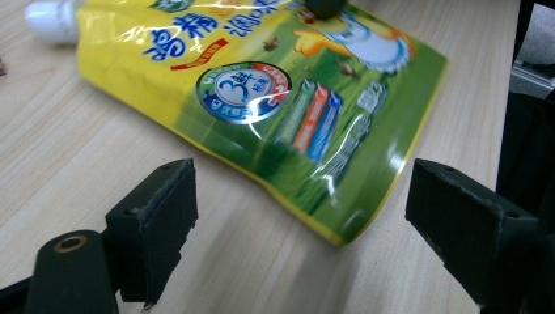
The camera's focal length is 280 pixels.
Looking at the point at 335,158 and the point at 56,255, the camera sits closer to the point at 56,255.
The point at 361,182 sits 5 inches from the camera.
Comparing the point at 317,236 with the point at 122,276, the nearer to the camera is the point at 122,276.
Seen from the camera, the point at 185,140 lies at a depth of 5 inches.
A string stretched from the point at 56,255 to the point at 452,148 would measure 7 inches.
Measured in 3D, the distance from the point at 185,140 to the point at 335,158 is 3 inches.
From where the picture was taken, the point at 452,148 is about 6 inches away.
